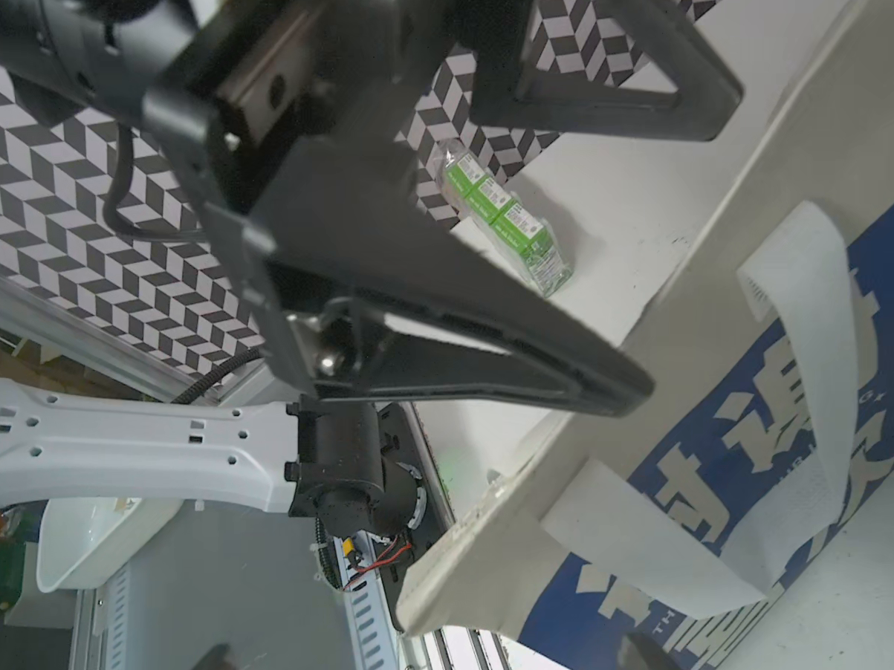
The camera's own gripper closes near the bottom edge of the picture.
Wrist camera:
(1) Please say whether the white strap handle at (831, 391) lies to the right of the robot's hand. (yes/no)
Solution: Yes.
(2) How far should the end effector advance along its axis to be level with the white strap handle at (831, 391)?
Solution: Around 9.8 centimeters forward.
